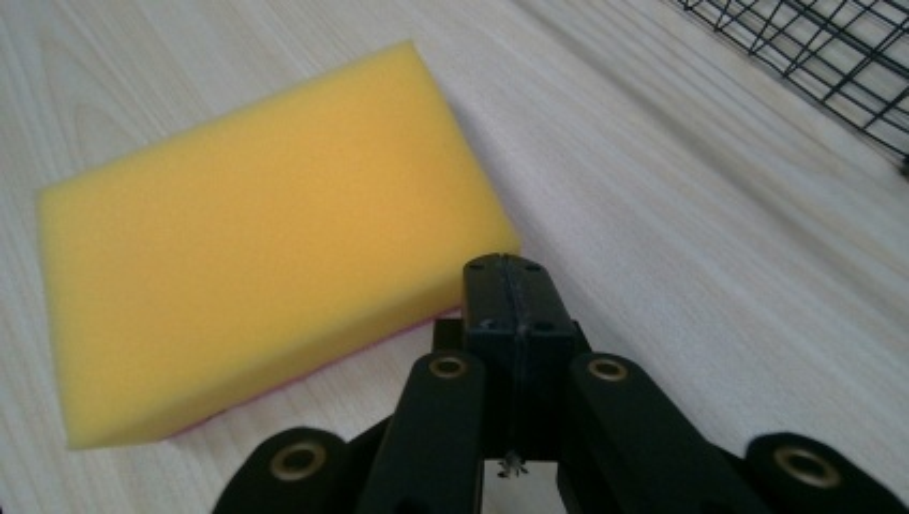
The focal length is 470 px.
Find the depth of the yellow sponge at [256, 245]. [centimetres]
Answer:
Roughly 11.1 cm.
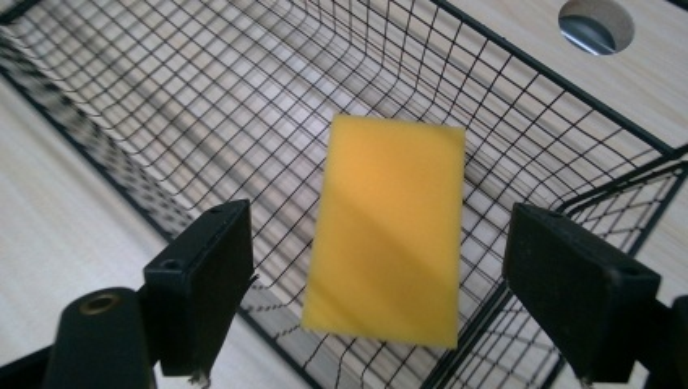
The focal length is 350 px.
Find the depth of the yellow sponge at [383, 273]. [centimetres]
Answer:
Roughly 16.2 cm.
